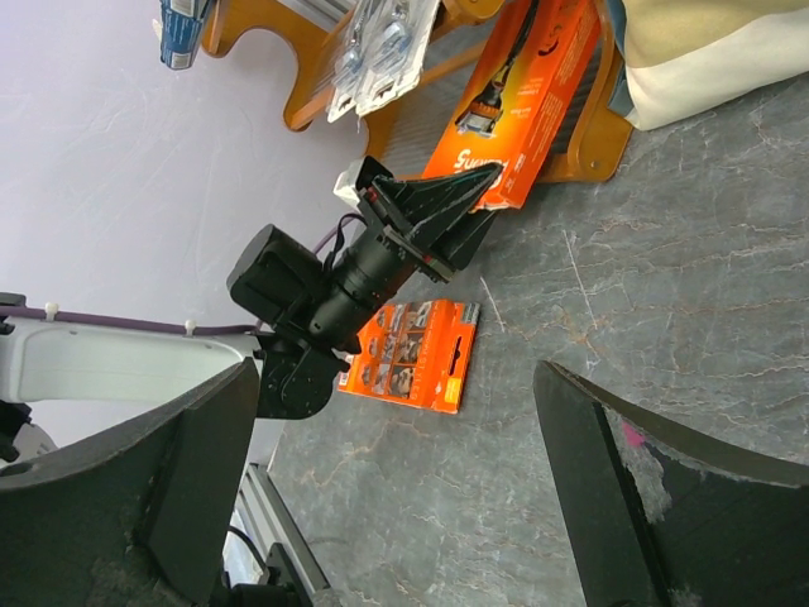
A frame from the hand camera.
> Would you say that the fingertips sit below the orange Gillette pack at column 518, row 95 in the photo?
yes
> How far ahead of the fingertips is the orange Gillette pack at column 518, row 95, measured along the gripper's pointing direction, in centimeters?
about 27.9 cm
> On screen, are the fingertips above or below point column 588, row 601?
above
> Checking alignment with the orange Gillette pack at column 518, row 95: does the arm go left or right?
right
